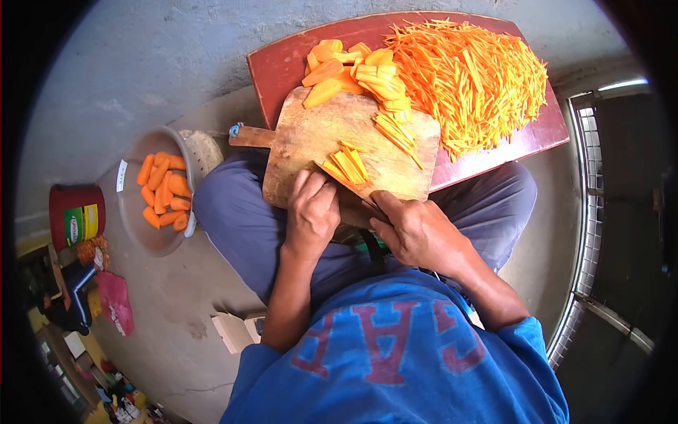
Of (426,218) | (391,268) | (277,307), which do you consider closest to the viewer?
(426,218)

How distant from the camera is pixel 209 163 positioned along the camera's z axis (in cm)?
50.4

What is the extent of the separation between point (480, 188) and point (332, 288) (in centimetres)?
38.3

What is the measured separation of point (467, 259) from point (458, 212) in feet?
0.715

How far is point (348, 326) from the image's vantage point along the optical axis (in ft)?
0.878

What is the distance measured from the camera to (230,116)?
0.787 m

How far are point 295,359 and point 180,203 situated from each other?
0.535 m

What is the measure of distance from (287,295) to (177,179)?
0.482 meters

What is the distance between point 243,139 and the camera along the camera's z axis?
0.355 metres

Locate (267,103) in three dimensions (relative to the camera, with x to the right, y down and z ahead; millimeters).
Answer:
(-161, -241, 368)

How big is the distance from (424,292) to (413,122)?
0.964 feet

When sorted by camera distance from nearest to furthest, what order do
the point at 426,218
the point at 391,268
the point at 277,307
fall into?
the point at 426,218 < the point at 277,307 < the point at 391,268

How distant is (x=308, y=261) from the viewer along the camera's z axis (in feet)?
1.063

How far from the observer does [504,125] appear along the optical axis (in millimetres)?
367

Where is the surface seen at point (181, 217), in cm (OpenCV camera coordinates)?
(-47.9, -1.5, 48.9)

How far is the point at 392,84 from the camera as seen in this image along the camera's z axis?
315mm

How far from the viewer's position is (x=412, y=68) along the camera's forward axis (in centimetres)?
30.6

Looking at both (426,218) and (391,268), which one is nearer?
(426,218)

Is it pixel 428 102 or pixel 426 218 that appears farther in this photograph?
pixel 428 102

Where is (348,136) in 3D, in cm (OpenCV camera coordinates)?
(0.2, -14.9, 35.7)

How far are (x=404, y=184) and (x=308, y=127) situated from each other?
197 millimetres

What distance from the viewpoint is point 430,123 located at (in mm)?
350
